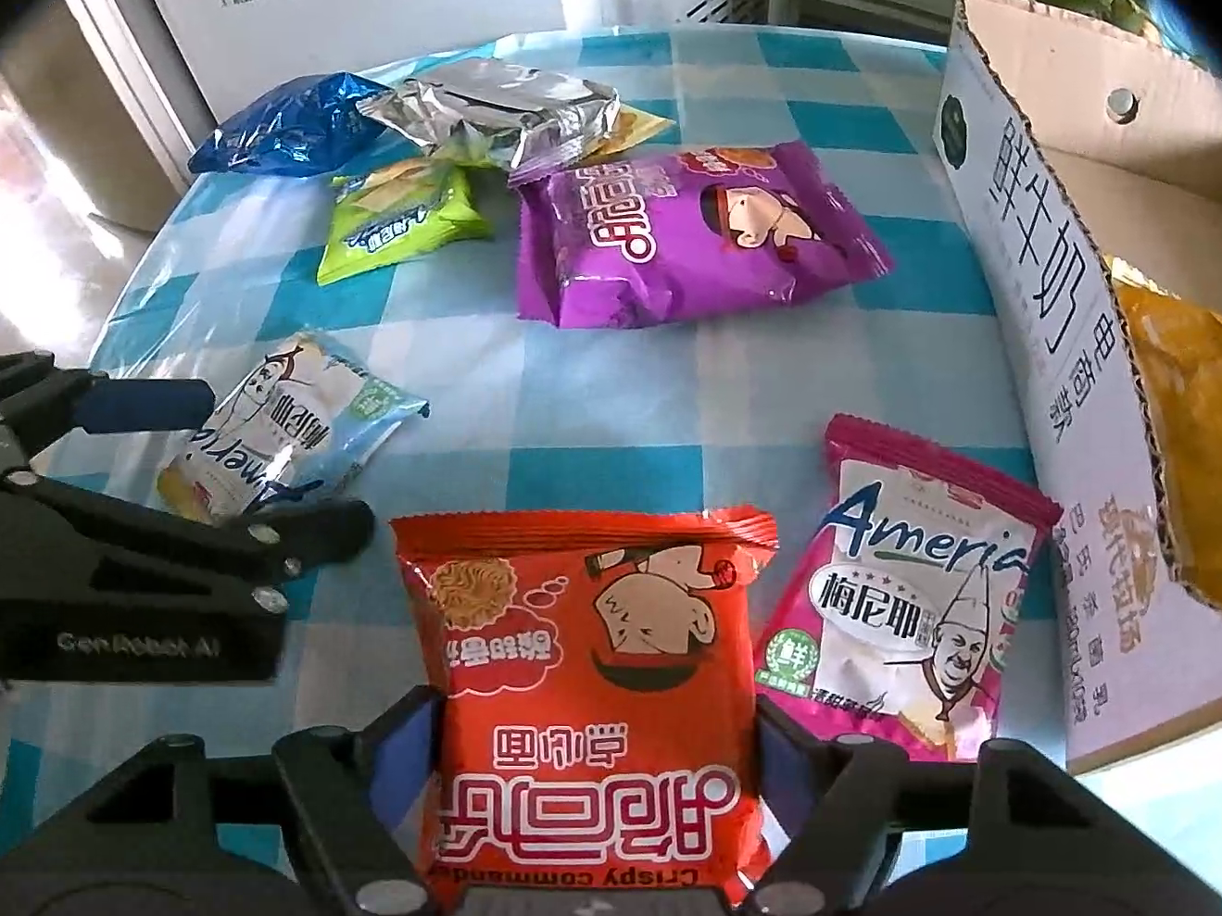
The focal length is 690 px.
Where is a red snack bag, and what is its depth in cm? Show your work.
Position in the image: (585, 641)
Endpoints: (446, 709), (754, 703)
Size in the image = √((754 - 446)² + (709 - 703)²) = 308 px
True size ≈ 5.8 cm
Depth = focal length × true size / size in the image = 690 × 5.8 / 308 = 13.0 cm
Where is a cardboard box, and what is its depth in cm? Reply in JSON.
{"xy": [1084, 160], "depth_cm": 23.4}
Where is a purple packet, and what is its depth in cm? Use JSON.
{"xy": [651, 240], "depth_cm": 19.2}
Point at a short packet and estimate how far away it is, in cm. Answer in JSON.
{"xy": [301, 424], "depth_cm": 19.7}
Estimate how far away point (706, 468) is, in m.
0.19
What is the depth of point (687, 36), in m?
0.35
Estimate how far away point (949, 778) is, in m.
0.08
